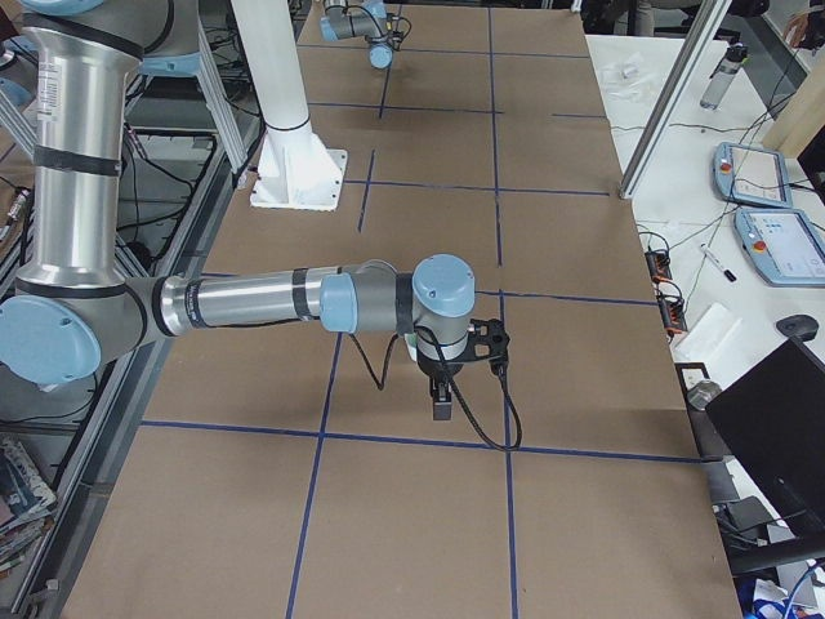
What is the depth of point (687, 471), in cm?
97.7
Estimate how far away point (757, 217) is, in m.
1.527
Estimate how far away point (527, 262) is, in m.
1.297
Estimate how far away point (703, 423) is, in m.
1.067
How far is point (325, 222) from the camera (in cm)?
138.1
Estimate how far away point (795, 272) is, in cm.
136.5
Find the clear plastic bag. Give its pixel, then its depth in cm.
(628, 80), 194.8 cm
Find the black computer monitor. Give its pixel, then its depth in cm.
(776, 413), 81.5 cm
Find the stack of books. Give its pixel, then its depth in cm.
(27, 502), 151.9 cm
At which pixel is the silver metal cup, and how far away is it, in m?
(700, 393), 1.084 m
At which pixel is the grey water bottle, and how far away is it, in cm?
(718, 85), 180.2 cm
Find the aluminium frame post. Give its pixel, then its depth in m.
(705, 23), 1.022 m
